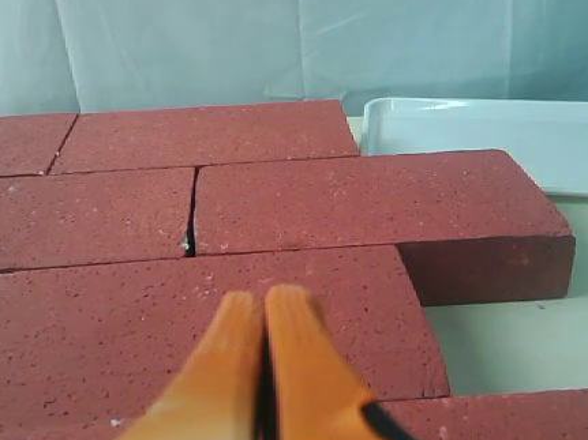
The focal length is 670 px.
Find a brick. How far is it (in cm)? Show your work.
Pixel: (480, 236)
Edges: (197, 242), (565, 222)
Span in the image = sqrt((565 - 197)^2 + (242 - 222)^2) = 369 px
Real span: about 23.2 cm
Distance = focal length * real span / span in the image = 670 * 23.2 / 369 = 42.1 cm
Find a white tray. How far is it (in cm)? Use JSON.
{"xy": [580, 149], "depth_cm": 62.1}
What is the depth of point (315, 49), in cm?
70.5
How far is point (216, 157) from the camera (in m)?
0.522
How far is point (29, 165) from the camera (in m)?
0.522
